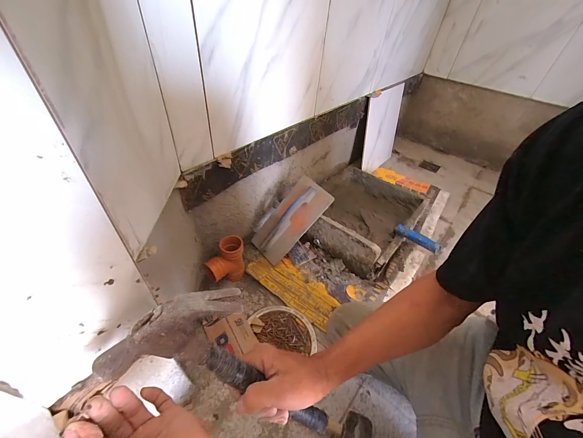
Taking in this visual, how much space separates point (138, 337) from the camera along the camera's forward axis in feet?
0.721

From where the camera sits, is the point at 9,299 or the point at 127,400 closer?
the point at 9,299

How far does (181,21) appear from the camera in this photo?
1.436 feet

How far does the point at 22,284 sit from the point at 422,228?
1.147 m

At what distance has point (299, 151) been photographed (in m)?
0.871

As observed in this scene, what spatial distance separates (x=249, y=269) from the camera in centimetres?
80.3

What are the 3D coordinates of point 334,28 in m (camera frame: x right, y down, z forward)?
(0.121, -0.531, 0.706)

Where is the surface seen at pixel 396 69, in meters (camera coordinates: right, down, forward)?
(0.500, -0.709, 1.206)

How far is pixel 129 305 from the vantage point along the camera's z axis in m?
0.260

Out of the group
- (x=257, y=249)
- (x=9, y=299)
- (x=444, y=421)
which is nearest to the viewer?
(x=9, y=299)

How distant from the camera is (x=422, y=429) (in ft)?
1.286

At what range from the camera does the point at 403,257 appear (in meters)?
0.934

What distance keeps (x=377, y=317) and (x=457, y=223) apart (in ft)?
3.037

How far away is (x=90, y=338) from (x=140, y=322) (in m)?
0.057

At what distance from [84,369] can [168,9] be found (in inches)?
20.62

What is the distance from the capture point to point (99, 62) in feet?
0.947

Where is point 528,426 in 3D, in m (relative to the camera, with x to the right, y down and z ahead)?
(0.207, 0.181, 0.220)

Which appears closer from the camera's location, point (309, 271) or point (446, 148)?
point (309, 271)

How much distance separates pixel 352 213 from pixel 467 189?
2.383 feet

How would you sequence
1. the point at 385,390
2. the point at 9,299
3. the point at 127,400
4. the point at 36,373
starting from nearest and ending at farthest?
the point at 9,299 → the point at 36,373 → the point at 127,400 → the point at 385,390

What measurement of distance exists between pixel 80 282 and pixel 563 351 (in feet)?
1.315

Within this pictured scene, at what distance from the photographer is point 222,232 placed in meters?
0.774

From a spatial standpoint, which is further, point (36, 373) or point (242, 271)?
point (242, 271)
